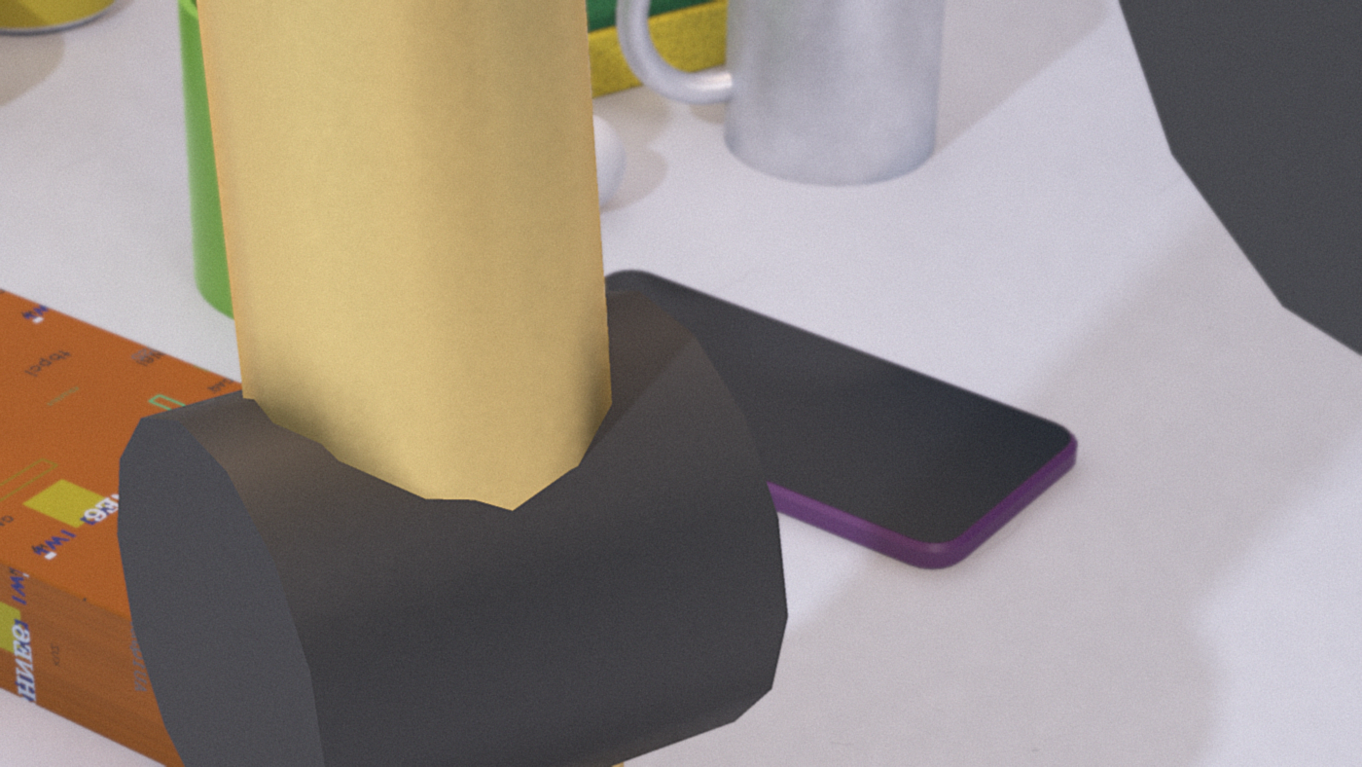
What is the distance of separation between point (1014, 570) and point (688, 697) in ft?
0.853

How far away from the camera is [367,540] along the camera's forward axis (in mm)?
561

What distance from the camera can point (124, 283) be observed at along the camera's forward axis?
96.9cm

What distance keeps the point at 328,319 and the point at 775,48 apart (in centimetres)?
47.6

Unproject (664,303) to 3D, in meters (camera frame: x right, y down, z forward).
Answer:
(-0.005, -0.023, 0.950)

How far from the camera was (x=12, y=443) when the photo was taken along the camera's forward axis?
815mm

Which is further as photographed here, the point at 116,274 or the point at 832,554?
the point at 116,274

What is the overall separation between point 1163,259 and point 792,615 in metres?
0.229

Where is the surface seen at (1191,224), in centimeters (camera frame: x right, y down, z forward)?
(16.0, -5.0, 101.7)

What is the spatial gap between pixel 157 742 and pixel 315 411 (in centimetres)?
22.1

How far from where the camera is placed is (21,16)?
3.635ft

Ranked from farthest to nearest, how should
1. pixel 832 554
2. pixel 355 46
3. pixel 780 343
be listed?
pixel 780 343 > pixel 832 554 > pixel 355 46

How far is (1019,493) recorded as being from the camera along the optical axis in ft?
2.844

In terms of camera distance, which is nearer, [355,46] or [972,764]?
[355,46]

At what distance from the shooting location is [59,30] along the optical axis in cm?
111.7

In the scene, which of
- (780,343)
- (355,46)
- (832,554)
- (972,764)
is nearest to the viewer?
(355,46)

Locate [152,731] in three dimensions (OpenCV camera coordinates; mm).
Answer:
(-124, 82, 765)

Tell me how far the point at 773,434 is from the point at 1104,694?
13.3cm

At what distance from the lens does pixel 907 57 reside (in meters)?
1.019

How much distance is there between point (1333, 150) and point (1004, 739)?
49.9 cm

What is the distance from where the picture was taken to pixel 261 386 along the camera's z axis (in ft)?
1.895

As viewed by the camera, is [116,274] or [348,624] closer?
[348,624]

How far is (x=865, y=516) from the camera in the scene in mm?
854
